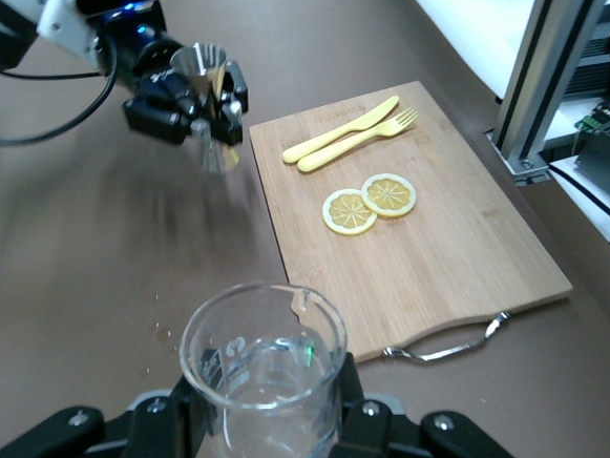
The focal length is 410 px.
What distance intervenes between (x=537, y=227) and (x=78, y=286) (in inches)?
19.17

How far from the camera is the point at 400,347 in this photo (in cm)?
34.7

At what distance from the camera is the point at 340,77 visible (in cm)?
59.1

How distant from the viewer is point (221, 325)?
174 mm

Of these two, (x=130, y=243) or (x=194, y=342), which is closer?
(x=194, y=342)

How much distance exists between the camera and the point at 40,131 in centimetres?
61.7

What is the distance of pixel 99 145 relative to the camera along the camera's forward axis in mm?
578

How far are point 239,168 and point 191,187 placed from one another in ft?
0.211

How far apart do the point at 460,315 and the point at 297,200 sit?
20.2 cm

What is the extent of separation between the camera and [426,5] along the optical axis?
2.229 feet

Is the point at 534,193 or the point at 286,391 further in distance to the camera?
the point at 534,193

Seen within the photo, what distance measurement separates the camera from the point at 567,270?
1.235 feet

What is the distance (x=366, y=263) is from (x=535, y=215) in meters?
0.185

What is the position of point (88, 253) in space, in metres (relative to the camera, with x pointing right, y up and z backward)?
(-0.249, -0.028, -0.466)

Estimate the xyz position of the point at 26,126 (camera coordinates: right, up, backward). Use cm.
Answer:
(-43.8, 16.1, -63.0)

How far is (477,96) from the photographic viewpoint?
52.5 cm

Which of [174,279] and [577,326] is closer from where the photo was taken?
[577,326]

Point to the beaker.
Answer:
(265, 334)
